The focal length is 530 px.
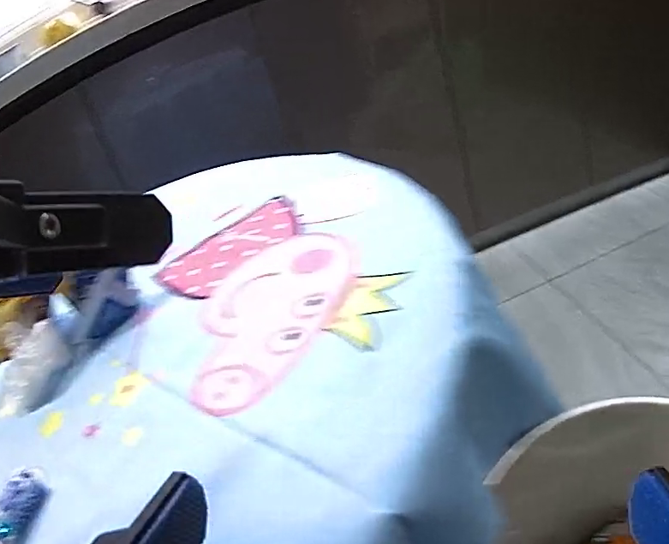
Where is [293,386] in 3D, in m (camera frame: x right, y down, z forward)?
(-0.021, 0.056, 0.257)

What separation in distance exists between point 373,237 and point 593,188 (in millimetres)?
1127

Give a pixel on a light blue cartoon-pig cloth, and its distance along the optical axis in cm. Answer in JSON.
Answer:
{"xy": [282, 424], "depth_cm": 23.9}

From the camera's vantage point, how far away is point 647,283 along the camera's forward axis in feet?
3.23

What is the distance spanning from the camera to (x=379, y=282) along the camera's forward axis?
0.993 feet

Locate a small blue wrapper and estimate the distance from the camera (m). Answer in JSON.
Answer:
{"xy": [17, 507], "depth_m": 0.235}

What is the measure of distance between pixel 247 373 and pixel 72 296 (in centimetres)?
16.8

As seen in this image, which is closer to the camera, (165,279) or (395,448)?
(395,448)

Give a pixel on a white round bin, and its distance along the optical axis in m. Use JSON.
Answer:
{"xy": [650, 431], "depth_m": 0.285}

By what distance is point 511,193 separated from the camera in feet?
3.91

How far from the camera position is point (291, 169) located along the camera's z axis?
498 millimetres

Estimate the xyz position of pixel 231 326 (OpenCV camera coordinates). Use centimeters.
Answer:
(-6.4, 3.3, 32.0)

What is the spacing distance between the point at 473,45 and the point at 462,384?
0.94 m

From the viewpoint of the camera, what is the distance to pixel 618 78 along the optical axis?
110.3 cm

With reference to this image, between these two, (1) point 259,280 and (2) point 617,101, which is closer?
(1) point 259,280

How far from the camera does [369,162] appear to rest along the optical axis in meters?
1.06

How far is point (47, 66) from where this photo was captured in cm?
79.5

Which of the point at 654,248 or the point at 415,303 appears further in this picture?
the point at 654,248

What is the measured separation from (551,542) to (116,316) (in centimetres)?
38.1

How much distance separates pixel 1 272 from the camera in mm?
92
